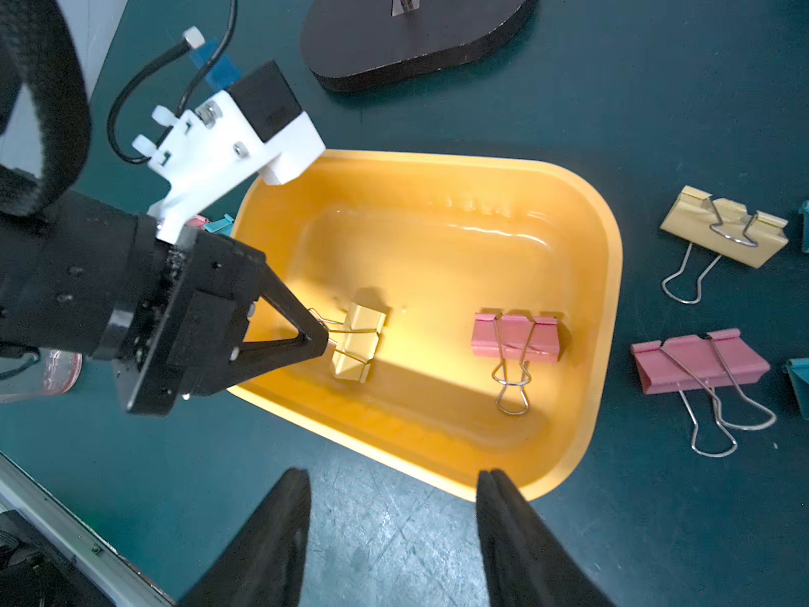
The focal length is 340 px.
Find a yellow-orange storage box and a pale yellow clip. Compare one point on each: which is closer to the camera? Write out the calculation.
Yellow-orange storage box: pixel (609, 294), depth ≈ 16.2 cm
Pale yellow clip: pixel (359, 342), depth ≈ 26.4 cm
Depths: 16.2 < 26.4
Closer: yellow-orange storage box
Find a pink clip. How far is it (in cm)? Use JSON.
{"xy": [517, 339], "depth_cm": 21.9}
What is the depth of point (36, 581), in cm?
30.7
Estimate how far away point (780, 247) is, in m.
0.18
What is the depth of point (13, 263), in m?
0.11
